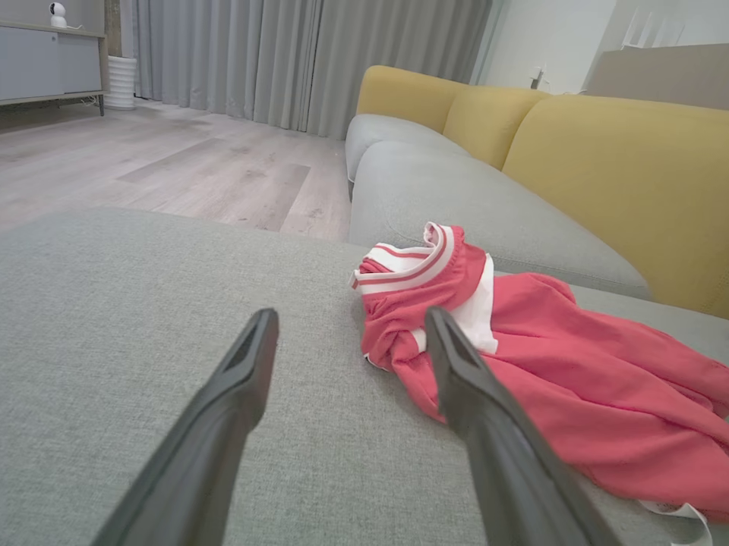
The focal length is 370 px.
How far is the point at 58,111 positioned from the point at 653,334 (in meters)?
3.30

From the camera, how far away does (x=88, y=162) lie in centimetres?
162.0

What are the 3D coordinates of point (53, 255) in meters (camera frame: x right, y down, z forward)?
(-0.279, -0.016, 0.316)

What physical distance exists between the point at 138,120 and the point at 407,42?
2336 mm

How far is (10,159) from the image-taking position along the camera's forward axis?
146.8 centimetres

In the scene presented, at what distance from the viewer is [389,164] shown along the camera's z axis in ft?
3.73

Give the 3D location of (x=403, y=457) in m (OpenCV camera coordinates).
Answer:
(0.022, 0.105, 0.206)

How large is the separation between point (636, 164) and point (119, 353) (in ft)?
3.64

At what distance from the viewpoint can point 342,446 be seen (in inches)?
8.03

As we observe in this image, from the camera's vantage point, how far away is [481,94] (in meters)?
2.13

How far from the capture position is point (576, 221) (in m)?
1.08

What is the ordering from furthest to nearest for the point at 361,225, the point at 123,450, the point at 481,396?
the point at 361,225
the point at 123,450
the point at 481,396

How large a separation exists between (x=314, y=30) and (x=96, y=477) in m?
3.84

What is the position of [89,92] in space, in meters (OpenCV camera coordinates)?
(-1.756, -1.162, 2.290)

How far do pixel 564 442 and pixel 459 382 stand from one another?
6.96 inches

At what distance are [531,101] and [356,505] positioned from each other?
181.7 cm

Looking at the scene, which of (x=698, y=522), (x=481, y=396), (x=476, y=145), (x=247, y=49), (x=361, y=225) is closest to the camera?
(x=481, y=396)

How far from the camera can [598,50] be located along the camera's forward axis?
5.519 feet

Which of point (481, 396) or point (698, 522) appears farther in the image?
point (698, 522)

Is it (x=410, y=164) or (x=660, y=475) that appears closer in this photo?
(x=660, y=475)

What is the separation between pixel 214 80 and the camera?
3420 mm

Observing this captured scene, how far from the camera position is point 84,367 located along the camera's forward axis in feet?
0.70
